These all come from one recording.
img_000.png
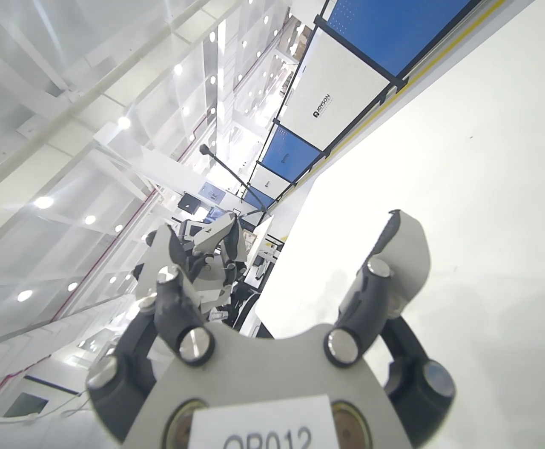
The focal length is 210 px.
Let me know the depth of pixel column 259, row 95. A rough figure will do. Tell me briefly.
About 6.5 m from the camera.
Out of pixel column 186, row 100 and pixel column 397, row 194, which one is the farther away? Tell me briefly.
Pixel column 186, row 100, I'd say.
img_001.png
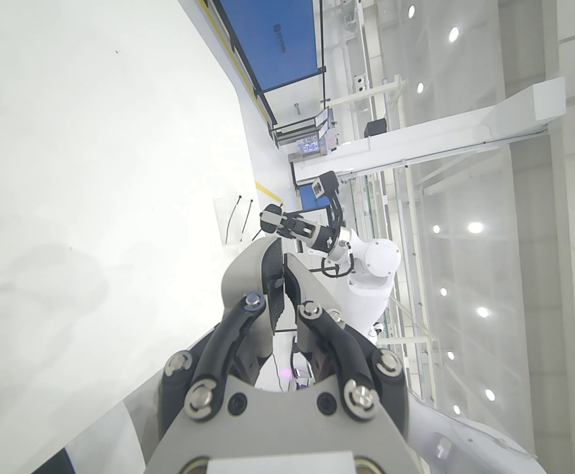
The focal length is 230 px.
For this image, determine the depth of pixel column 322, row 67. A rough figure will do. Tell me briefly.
I'd estimate 2.7 m.
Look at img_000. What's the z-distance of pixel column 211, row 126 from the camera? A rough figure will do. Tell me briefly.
Roughly 6.7 m.
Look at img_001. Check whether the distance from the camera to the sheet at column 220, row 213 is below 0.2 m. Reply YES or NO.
NO
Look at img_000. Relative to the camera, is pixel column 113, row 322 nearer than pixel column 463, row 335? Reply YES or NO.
NO
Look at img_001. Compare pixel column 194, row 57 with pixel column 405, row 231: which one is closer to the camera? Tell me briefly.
It looks like pixel column 194, row 57 is nearer.
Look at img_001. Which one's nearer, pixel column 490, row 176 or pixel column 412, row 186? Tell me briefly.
Pixel column 490, row 176 is nearer.
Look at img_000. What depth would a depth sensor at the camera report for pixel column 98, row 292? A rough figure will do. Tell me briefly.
Depth: 5.7 m.
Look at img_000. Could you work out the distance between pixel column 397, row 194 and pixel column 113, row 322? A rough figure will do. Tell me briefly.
I'd say 8.3 m.
